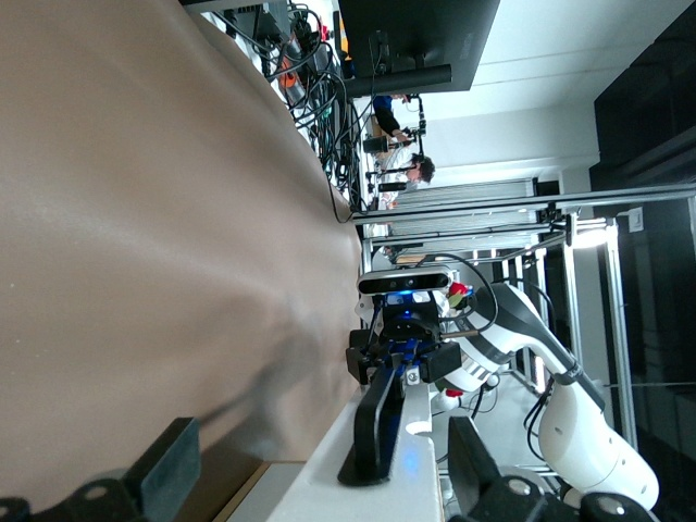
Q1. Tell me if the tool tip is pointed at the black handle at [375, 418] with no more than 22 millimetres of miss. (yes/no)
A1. No

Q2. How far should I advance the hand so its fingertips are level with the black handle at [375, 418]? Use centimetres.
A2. Still 6.6 centimetres.

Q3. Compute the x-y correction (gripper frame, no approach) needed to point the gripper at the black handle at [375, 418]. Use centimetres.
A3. It's 2.4 centimetres right and 2.8 centimetres down.

